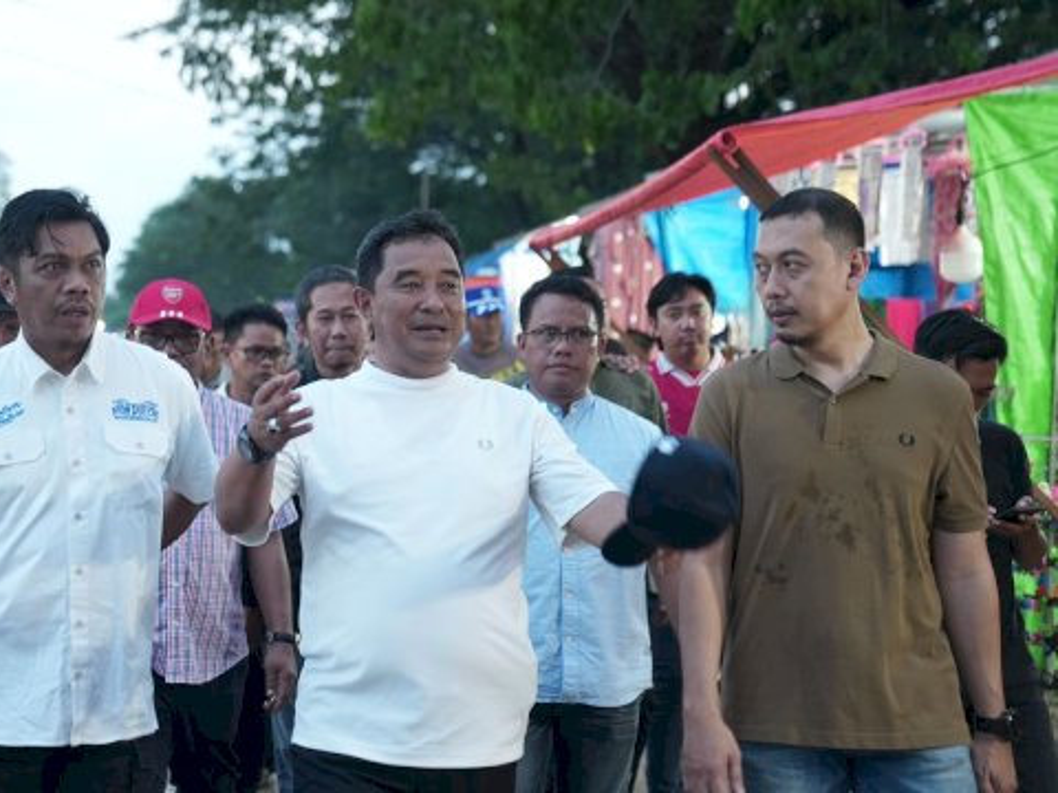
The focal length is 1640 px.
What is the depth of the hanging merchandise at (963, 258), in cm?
946.1
